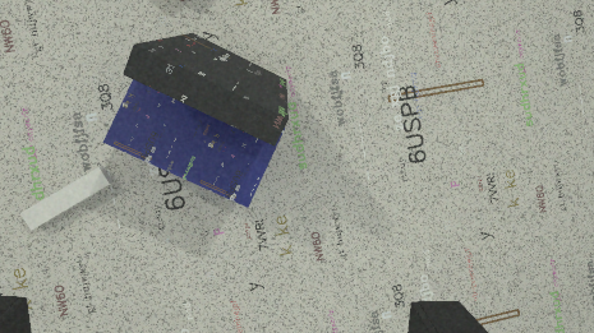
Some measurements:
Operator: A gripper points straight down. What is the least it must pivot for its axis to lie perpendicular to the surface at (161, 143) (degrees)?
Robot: 0 deg.
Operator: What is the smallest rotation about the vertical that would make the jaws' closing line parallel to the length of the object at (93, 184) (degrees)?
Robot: 32 deg.
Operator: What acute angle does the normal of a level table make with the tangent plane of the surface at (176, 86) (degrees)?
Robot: 70 deg.
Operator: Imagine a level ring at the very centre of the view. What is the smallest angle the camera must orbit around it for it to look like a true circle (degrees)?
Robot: 11 deg.
